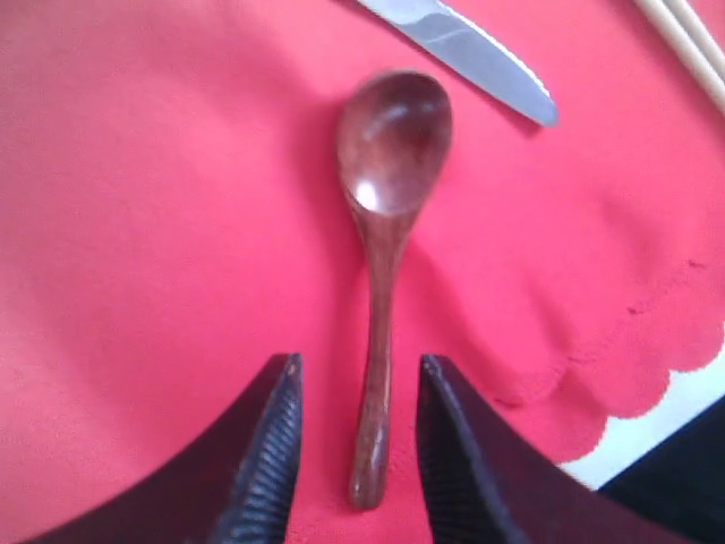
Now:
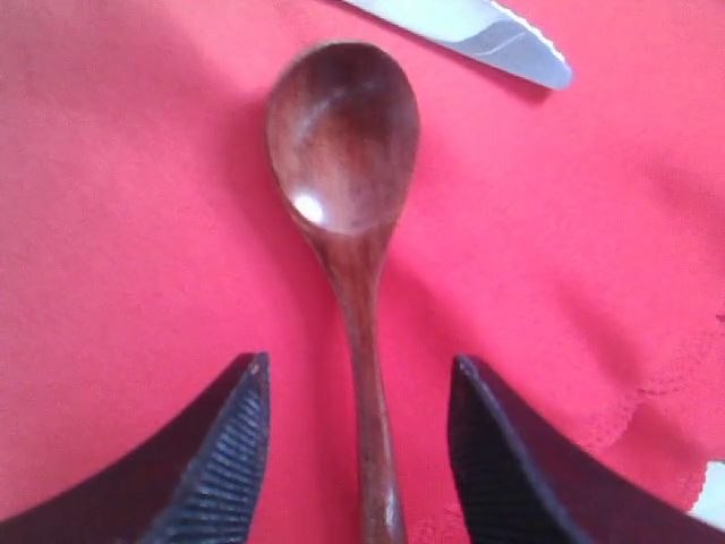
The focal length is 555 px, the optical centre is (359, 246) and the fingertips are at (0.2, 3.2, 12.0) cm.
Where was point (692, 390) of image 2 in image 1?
[605, 362]
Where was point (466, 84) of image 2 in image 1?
[482, 113]
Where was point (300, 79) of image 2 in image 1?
[375, 95]
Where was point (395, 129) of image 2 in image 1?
[433, 141]
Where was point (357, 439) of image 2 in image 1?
[365, 378]
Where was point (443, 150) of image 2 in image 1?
[459, 160]
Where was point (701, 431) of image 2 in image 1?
[606, 392]
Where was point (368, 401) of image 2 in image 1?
[379, 346]
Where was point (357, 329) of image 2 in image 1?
[380, 289]
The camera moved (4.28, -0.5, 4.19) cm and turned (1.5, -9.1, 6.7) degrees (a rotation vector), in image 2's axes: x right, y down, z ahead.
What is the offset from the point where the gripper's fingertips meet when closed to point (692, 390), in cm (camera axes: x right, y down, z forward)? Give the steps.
Same point in image 1: (605, 362)
Lens distortion: small
Corrected for the turn = (605, 362) rotated by (-1.5, 9.1, -6.7) degrees = (736, 351)
Shift in x = 736 − 692 = 44 px
Pixels from centre = 736 − 359 = 377 px
Depth = (focal length × move right − pixels from centre × move ahead) / shift = (555 × 4.28 − 377 × 4.19) / 44 = (2375.4 − 1579.63) / 44 = 795.77 / 44 = 18.1 cm
Right of the camera ≈ 10.7 cm
Down from the camera ≈ 4.6 cm
From the fingertips = (right, down, depth) − fingertips = (10.7, 4.6, 18.1) − (0.2, 3.2, 12.0) = (10.5, 1.4, 6.1) cm
Between the fingers? no
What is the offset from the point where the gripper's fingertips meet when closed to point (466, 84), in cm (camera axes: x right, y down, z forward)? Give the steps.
Same point in image 1: (482, 113)
Lens distortion: small
Corrected for the turn = (482, 113) rotated by (-1.5, 9.1, -6.7) degrees = (561, 103)
Shift in x = 561 − 466 = 95 px
Pixels from centre = 561 − 359 = 202 px
Depth = (focal length × move right − pixels from centre × move ahead) / shift = (555 × 4.28 − 202 × 4.19) / 95 = (2375.4 − 846.38) / 95 = 1529.02 / 95 = 16.1 cm
Right of the camera = (x − centre x) × depth / focal length = (466 − 359) × 16.1 / 555 = 3.1 cm
Down from the camera = (y − centre y) × depth / focal length = (84 − 246) × 16.1 / 555 = -4.7 cm
From the fingertips = (right, down, depth) − fingertips = (3.1, -4.7, 16.1) − (0.2, 3.2, 12.0) = (2.9, -7.9, 4.1) cm
Between the fingers? no
